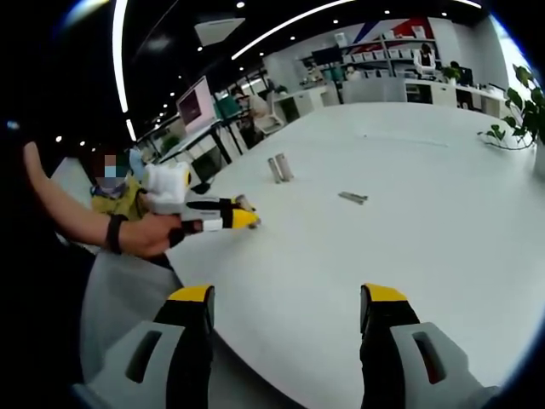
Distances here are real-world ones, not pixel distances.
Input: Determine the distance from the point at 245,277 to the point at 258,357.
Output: 12.1cm
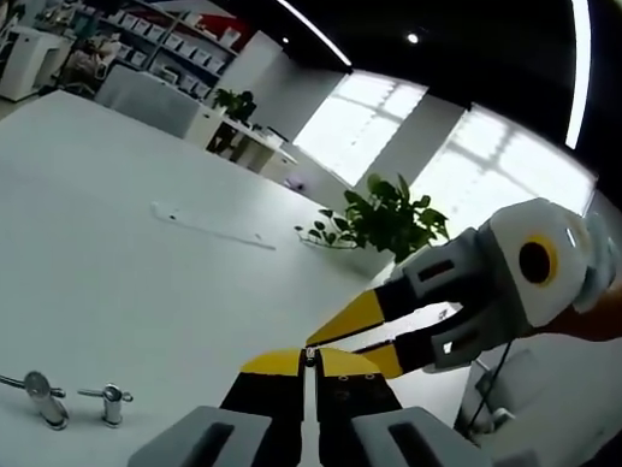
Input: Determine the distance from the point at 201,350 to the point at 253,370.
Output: 20.3cm
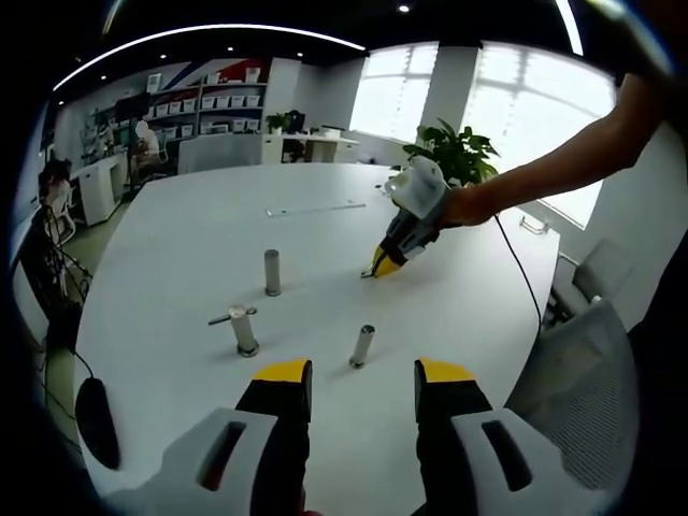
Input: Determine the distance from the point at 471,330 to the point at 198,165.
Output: 118.8cm
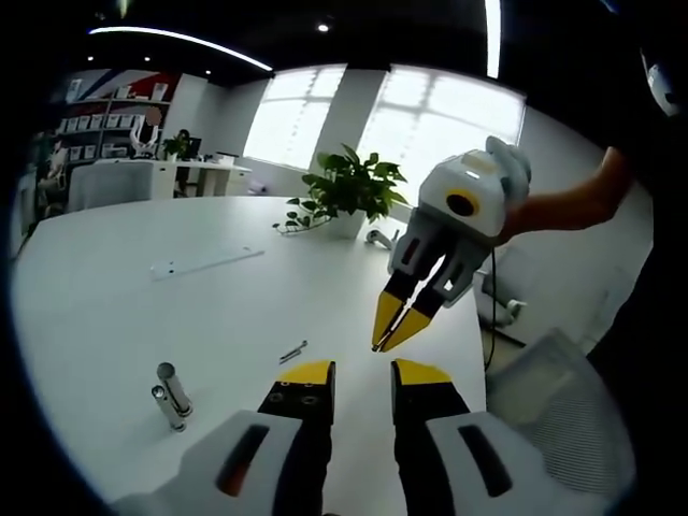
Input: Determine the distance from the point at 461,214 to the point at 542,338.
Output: 31.8cm
